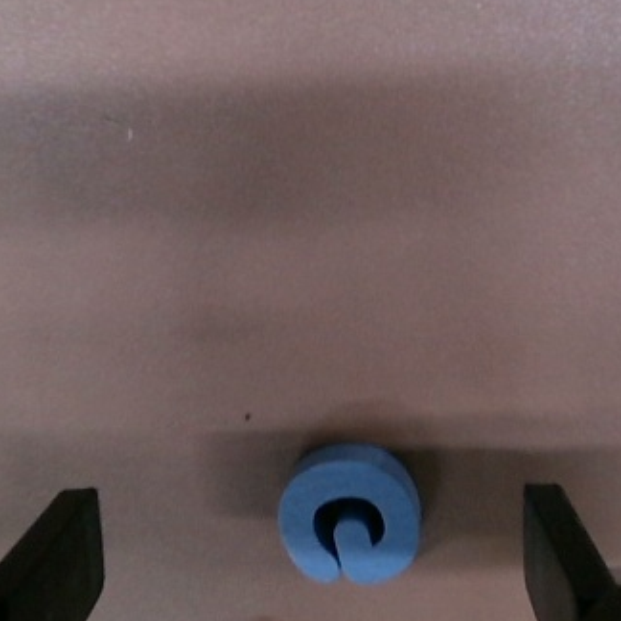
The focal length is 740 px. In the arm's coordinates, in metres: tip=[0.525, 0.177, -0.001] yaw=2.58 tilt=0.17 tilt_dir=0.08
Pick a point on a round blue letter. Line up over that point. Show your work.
Round blue letter: at (349, 510)
Where the gripper would land: (312, 501)
Error right in the picture ≈ 0.009 m
Error up in the picture ≈ -0.001 m
Picture right, in the arm's axes = (cos(yaw), sin(yaw)) = (cos(2.58), sin(2.58)) = (-0.846, 0.533)
Picture up, in the arm's axes = (-sin(yaw), cos(yaw)) = (-0.533, -0.846)
Move = error right * picture right + error up * picture up = 0.009 * (-0.846, 0.533) + (-0.001) * (-0.533, -0.846) = (-0.007, 0.006) m
Target = tip + move = (0.525, 0.177) + (-0.007, 0.006) = (0.518, 0.183) m
Distance to move = sqrt((-0.007)^2 + 0.006^2) = 0.009 m
Lined up before moving (within 0.02 m)? 0.009 < 0.02, so yes
